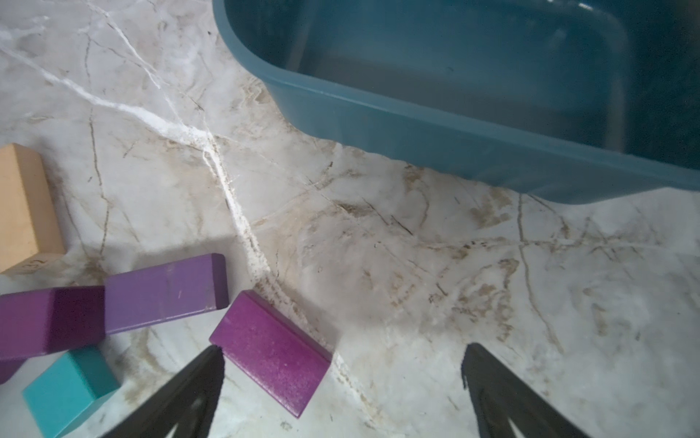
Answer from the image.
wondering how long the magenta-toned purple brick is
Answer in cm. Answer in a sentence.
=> The maximum extent of the magenta-toned purple brick is roughly 6.0 centimeters.
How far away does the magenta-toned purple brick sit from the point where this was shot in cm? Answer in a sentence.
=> The camera's distance to the magenta-toned purple brick comes out to 12.9 centimeters.
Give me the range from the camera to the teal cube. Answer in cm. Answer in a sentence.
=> Seen from the camera, the teal cube lies at a depth of 12.8 centimeters.
